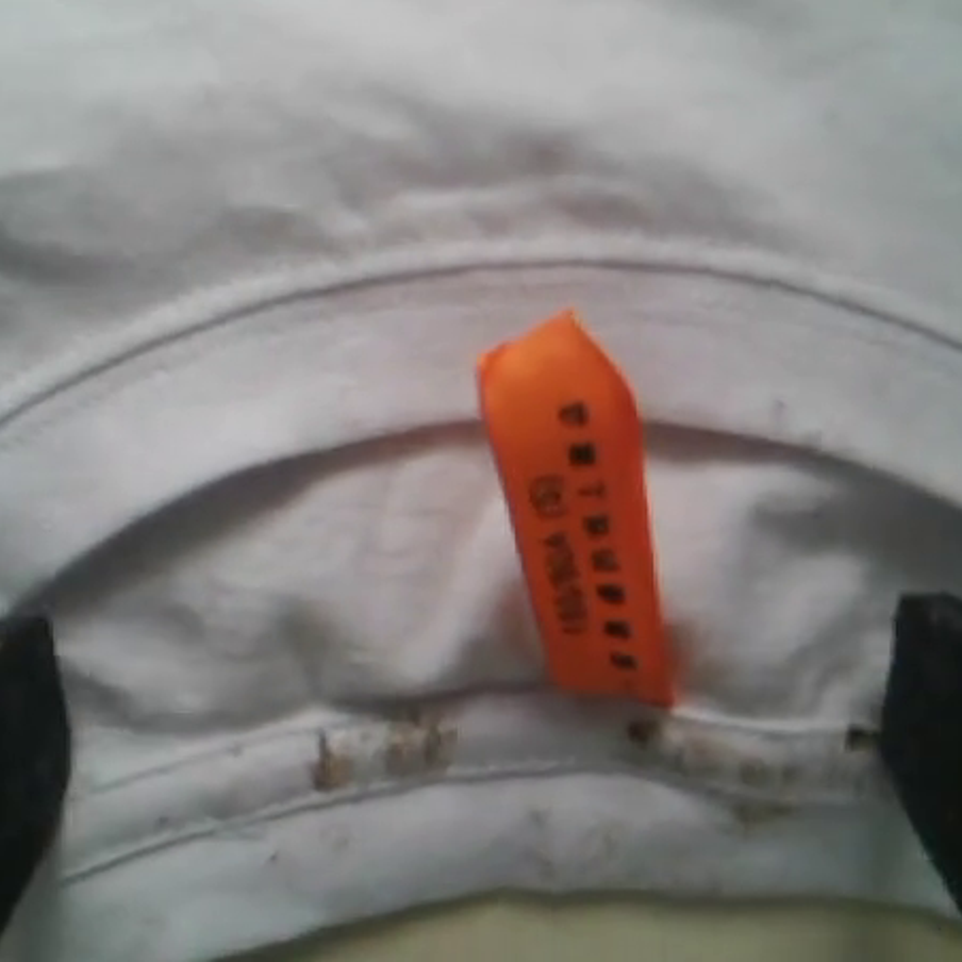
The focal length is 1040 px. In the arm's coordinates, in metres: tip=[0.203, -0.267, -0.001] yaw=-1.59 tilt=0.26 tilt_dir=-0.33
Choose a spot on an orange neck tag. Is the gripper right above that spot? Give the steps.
Orange neck tag: at (582, 518)
Spot straight below the gripper: (473, 677)
Offset right in the image ≈ 0.010 m
Offset up in the image ≈ 0.022 m
Image right, in the arm's axes = (cos(yaw), sin(yaw)) = (cos(-1.59), sin(-1.59)) = (-0.019, -1.000)
Image up, in the arm's axes = (-sin(yaw), cos(yaw)) = (1.000, -0.019)
Move = offset right · image right + offset up · image up = 0.010 · (-0.019, -1.000) + 0.022 · (1.000, -0.019) = (0.022, -0.010) m
Target = tip + move = (0.203, -0.267) + (0.022, -0.010) = (0.225, -0.277) m
Length of the move = √(0.022² + (-0.010)²) = 0.024 m
Lined up (within 0.02 m)? 0.024 ≥ 0.02, so no
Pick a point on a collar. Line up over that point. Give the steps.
Collar: at (424, 750)
Spot straight below the gripper: (473, 677)
Offset right in the image ≈ -0.006 m
Offset up in the image ≈ -0.010 m
Image right, in the arm's axes = (cos(yaw), sin(yaw)) = (cos(-1.59), sin(-1.59)) = (-0.019, -1.000)
Image up, in the arm's axes = (-sin(yaw), cos(yaw)) = (1.000, -0.019)
Move = offset right · image right + offset up · image up = -0.006 · (-0.019, -1.000) + (-0.010) · (1.000, -0.019) = (-0.010, 0.006) m
Target = tip + move = (0.203, -0.267) + (-0.010, 0.006) = (0.193, -0.261) m
Length of the move = √((-0.010)² + 0.006²) = 0.012 m
Lined up already (within 0.02 m)? 0.012 < 0.02, so yes
